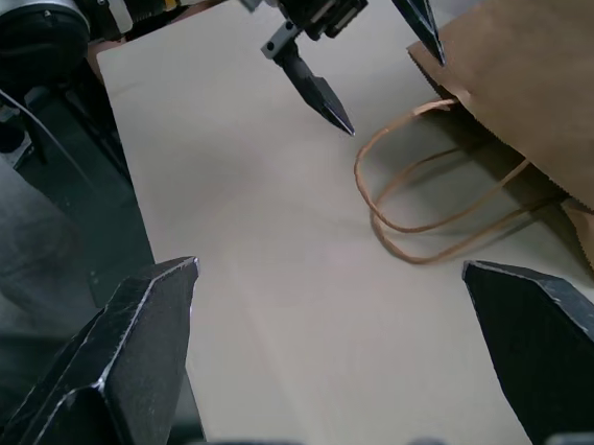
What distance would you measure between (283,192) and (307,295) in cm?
9.4

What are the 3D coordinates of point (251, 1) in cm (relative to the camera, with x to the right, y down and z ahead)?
(-2.6, -12.6, 23.5)

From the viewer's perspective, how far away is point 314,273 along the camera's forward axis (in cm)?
26.7

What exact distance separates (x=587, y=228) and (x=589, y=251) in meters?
0.013

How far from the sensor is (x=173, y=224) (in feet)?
1.089

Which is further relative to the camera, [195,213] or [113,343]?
[195,213]

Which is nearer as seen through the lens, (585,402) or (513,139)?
(585,402)

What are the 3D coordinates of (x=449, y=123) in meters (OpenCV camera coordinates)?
(0.120, -0.078, 0.324)

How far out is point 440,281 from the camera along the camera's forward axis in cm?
24.2

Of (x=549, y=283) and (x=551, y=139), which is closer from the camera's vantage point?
(x=549, y=283)

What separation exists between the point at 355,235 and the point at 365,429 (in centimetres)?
12.2

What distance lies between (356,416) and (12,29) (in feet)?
0.946

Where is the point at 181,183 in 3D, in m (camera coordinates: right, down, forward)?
(-0.101, -0.034, 0.359)

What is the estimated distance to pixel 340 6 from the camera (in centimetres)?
25.7

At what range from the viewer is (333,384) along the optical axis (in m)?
0.217

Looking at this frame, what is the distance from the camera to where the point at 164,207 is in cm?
34.7

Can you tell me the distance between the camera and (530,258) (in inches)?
9.40

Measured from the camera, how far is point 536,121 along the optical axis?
0.818 feet

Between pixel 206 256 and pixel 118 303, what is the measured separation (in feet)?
0.763

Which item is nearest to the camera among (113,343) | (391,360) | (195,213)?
(113,343)

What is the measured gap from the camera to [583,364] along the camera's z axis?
6.3 centimetres

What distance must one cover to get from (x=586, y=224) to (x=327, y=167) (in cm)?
17.4

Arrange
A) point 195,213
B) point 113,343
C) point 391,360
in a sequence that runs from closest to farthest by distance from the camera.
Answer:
point 113,343 → point 391,360 → point 195,213
